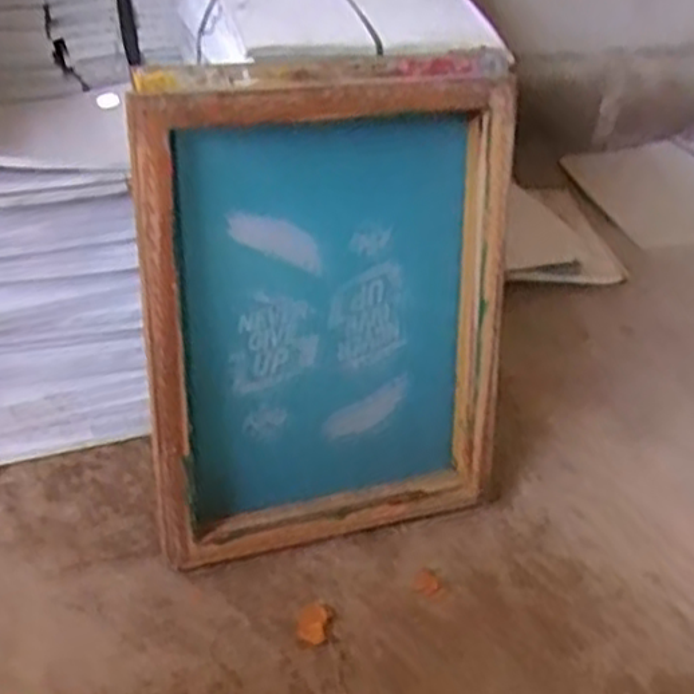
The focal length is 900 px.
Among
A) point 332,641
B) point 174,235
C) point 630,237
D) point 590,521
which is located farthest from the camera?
point 630,237

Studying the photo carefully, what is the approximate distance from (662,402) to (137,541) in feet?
2.13

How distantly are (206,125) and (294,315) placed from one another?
0.689ft

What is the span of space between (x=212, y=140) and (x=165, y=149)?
3.8 cm

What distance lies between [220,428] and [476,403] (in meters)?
0.26

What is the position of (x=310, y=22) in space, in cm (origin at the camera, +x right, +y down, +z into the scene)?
(-3.5, -30.9, 84.9)

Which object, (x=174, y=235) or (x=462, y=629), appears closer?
(x=174, y=235)

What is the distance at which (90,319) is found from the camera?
930 millimetres

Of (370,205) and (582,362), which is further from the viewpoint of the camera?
(582,362)

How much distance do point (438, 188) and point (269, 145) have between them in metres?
0.17

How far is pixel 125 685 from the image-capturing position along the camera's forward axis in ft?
2.55

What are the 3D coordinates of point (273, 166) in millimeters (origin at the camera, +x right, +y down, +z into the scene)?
(-62, -152, 755)

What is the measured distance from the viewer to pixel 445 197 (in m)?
0.83

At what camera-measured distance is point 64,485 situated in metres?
0.93

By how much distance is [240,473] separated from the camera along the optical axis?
0.89 metres

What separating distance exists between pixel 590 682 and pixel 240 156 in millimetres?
561

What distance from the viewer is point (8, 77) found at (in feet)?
2.88

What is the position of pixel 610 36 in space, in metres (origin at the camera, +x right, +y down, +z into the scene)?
(0.416, -0.490, 1.427)

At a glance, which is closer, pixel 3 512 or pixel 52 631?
pixel 52 631

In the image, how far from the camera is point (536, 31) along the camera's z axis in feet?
4.52

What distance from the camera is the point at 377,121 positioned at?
770mm

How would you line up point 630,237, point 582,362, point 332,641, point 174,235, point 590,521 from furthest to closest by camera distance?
1. point 630,237
2. point 582,362
3. point 590,521
4. point 332,641
5. point 174,235

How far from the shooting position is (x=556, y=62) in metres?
1.36
